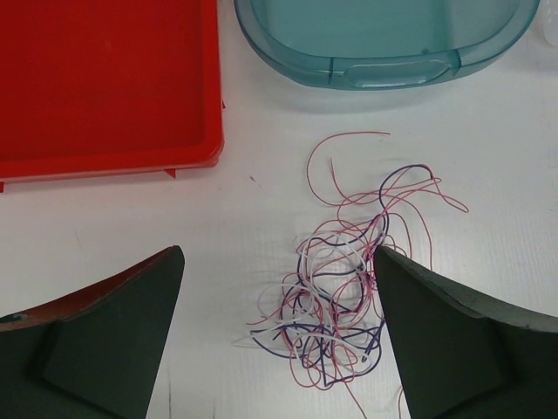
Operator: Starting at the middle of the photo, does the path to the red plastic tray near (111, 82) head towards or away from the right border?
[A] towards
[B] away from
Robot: B
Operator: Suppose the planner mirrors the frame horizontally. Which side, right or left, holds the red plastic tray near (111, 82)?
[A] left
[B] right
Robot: B
